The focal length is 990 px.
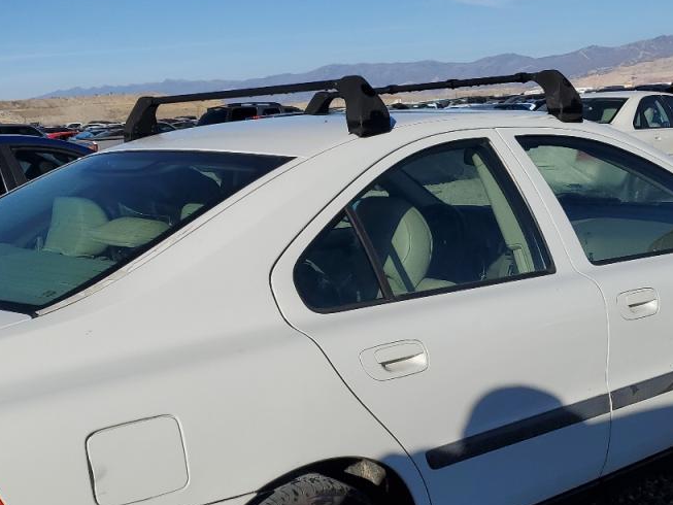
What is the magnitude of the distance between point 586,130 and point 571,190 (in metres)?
0.23

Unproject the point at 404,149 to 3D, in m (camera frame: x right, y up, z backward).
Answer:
(0.21, 0.31, -3.04)

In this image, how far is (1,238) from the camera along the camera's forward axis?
3092 mm

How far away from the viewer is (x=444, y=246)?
3.14m

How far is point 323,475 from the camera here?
2500mm

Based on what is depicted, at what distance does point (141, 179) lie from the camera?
3116 mm

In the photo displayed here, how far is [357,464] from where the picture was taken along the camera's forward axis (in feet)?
8.48

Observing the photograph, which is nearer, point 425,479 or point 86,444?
point 86,444

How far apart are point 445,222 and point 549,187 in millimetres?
413

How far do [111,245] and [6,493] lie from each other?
2.87 feet

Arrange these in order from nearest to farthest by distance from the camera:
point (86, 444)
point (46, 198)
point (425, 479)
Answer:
point (86, 444)
point (425, 479)
point (46, 198)

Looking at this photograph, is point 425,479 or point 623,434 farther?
point 623,434

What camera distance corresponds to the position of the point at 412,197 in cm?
313

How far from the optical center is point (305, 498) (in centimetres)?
242

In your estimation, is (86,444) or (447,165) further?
(447,165)

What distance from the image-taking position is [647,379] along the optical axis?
3.36m

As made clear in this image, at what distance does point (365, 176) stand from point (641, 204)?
154cm

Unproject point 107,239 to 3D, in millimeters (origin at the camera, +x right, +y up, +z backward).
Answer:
(-645, 36, -2771)

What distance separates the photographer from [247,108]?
25.6 meters

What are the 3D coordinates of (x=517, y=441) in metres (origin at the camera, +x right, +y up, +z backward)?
(0.55, -0.57, -2.95)

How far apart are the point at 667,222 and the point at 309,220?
1.75 m

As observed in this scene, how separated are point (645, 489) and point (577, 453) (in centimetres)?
123

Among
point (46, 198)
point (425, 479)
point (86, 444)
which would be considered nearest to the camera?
point (86, 444)
